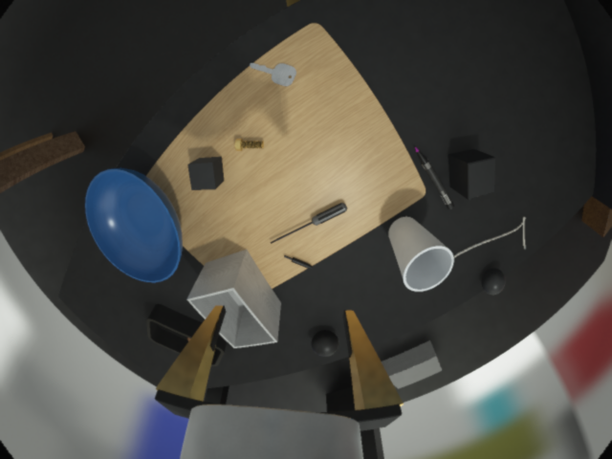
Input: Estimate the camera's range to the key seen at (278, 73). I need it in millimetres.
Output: 223 mm.
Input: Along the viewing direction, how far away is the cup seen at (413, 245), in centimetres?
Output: 25.4 cm.
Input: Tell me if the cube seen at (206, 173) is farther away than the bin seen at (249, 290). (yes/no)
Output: No.
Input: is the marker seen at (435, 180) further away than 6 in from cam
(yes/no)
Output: Yes.
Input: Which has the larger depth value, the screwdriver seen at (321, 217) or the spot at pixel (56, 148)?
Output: The spot at pixel (56, 148).
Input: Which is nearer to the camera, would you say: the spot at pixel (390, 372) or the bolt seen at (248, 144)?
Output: The bolt seen at (248, 144).
